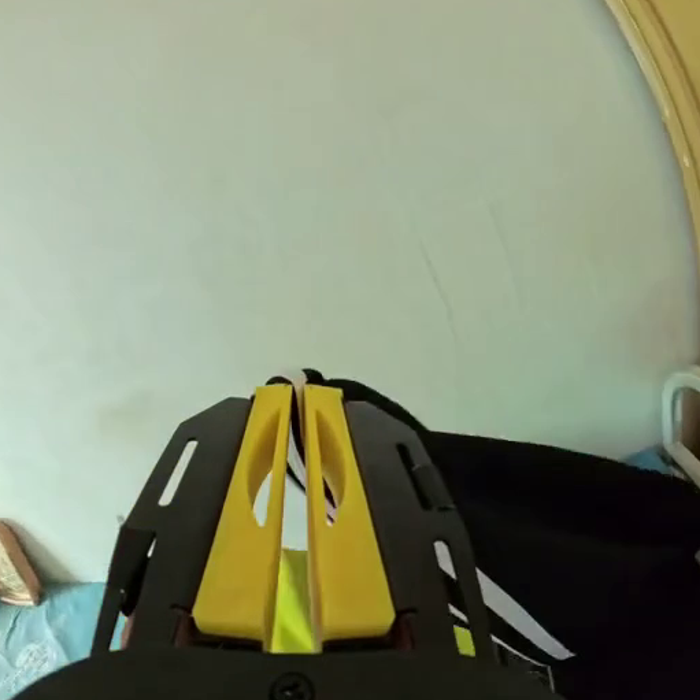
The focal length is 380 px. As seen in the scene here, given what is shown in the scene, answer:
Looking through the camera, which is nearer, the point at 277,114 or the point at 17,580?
the point at 277,114

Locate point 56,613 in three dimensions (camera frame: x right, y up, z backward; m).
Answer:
(-0.824, -0.736, -0.712)

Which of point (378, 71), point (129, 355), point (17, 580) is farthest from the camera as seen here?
point (17, 580)

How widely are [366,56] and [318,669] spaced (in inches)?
24.61

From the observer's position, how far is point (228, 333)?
59.2 cm

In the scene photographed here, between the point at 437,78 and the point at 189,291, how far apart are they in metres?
0.490

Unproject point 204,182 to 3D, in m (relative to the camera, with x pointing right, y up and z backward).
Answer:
(-0.208, 0.255, -0.523)

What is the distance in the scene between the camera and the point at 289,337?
0.587 m

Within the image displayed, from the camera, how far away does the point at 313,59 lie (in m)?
0.463

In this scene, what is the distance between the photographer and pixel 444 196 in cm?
51.2

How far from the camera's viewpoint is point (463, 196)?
510 mm

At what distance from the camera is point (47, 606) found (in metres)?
0.750

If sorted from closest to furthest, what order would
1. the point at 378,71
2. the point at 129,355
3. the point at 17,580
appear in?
1. the point at 378,71
2. the point at 129,355
3. the point at 17,580

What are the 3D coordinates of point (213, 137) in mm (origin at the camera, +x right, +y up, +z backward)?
(-190, 318, -502)

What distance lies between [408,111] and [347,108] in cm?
8.3

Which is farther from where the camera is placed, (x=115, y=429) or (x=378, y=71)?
(x=115, y=429)

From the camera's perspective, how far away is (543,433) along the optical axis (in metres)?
0.608

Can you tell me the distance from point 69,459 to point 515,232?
3.228ft

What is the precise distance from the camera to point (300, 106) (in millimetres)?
484

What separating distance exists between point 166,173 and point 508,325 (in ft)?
1.853

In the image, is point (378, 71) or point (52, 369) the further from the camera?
point (52, 369)

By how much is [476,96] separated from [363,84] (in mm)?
157

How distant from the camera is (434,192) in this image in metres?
0.511
